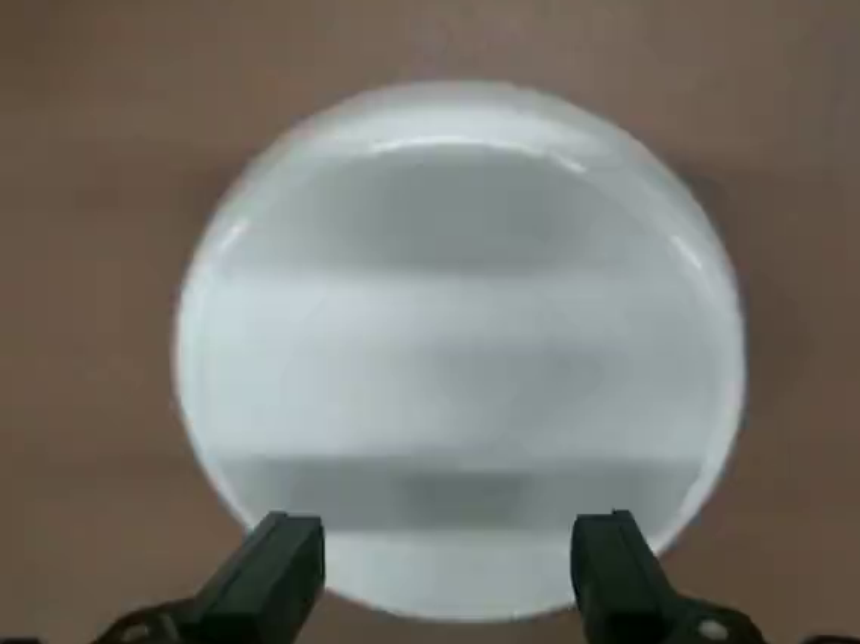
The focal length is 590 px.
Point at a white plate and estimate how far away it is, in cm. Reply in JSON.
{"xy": [463, 348], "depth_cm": 16.4}
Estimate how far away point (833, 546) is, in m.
0.212
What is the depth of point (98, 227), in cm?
18.5
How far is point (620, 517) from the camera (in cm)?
14.4
